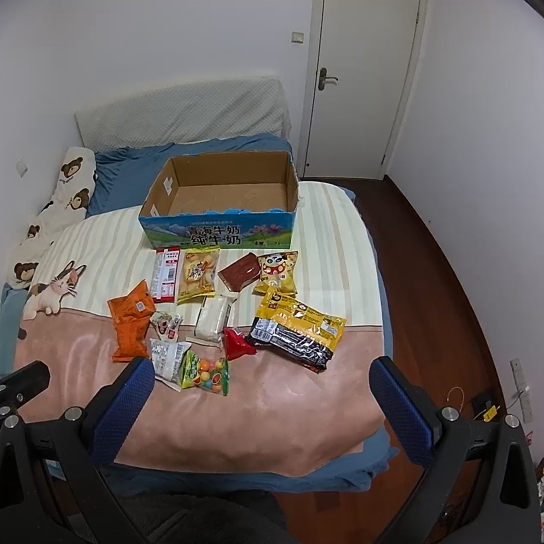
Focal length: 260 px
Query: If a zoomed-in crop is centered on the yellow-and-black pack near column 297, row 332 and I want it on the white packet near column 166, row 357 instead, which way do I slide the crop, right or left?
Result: left
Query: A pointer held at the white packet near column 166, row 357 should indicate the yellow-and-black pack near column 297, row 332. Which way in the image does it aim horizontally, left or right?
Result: right
